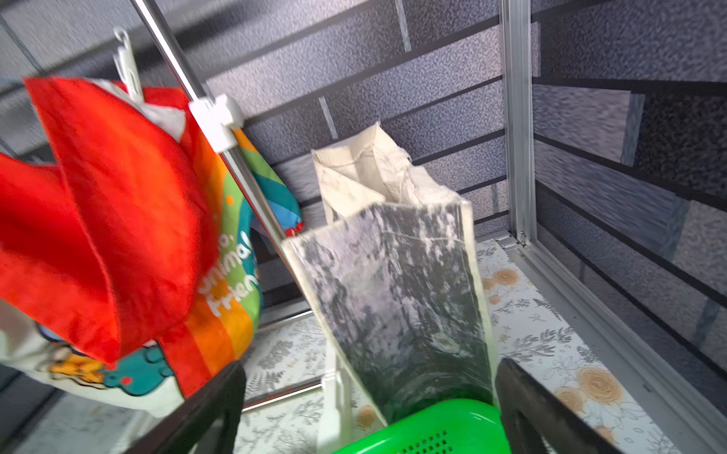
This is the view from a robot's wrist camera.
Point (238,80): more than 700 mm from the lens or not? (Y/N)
N

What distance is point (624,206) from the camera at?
338 mm

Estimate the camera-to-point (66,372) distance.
287 mm

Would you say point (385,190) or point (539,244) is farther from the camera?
Point (539,244)

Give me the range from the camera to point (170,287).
302 mm

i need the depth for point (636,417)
280 mm

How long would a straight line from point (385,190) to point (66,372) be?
428 mm

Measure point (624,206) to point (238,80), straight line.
620 mm

